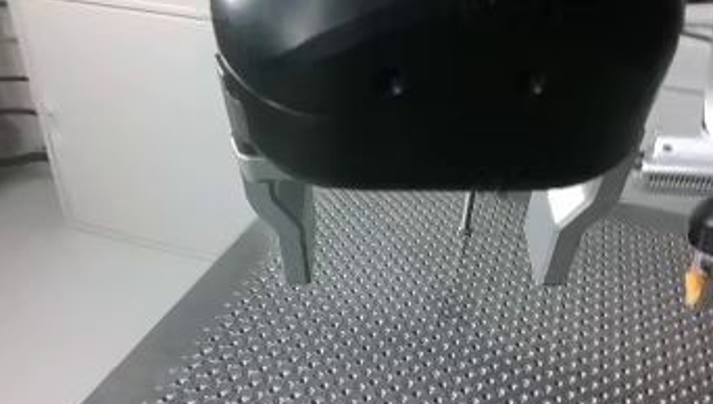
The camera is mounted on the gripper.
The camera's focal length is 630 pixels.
Operator: How far off is the point at (518, 325) from whoever took this picture?
Robot: Roughly 63.9 cm
Operator: What depth would a depth sensor at the camera report for the point at (549, 346)?
Robot: Roughly 61.4 cm
Operator: Need the camera-distance difference: the point at (111, 238) minus the point at (236, 336).
Robot: Roughly 133.1 cm
Operator: Checking: how far is the point at (71, 28) from my camera right now?
Robot: Roughly 157.7 cm
Operator: Find the distance between the point at (390, 296) and the point at (142, 363).
Robot: Roughly 25.4 cm
Operator: What is the direct line distance between the point at (518, 325) and the point at (111, 238)?
Robot: Roughly 158.4 cm
Operator: Looking at this photo, what's the depth of the point at (390, 296)?
Robot: Roughly 67.3 cm
